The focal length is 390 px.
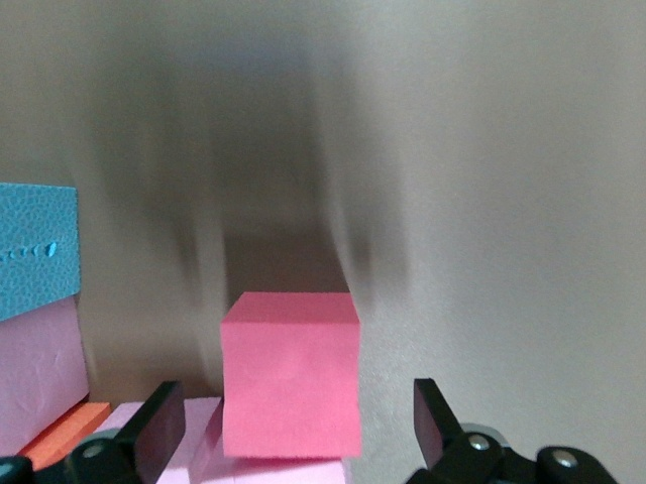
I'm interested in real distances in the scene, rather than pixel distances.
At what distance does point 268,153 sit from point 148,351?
0.130m

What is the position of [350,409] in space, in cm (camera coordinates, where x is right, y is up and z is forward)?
(1.1, -6.9, 16.2)

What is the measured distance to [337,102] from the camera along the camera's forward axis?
20.9cm

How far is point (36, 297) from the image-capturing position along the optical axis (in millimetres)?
184

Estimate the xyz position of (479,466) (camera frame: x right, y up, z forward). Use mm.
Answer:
(38, -54, 94)

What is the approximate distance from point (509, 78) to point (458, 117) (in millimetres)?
34

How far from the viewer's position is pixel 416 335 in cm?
22.2

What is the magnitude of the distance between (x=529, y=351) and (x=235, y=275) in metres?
0.173

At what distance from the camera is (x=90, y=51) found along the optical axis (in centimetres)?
20.6

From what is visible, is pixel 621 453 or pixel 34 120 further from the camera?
pixel 621 453

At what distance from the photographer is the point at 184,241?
0.214 metres

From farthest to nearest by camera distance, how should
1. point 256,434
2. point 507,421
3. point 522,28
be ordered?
point 507,421 > point 522,28 > point 256,434

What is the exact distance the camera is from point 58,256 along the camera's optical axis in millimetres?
198

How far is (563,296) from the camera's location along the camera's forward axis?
0.221m

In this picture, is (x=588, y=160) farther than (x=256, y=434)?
Yes

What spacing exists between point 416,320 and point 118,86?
207 mm

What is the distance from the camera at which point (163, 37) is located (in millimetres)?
205

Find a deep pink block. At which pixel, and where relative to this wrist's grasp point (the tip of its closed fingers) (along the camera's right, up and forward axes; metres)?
(291, 387), offset (-0.003, 0.000, -0.004)
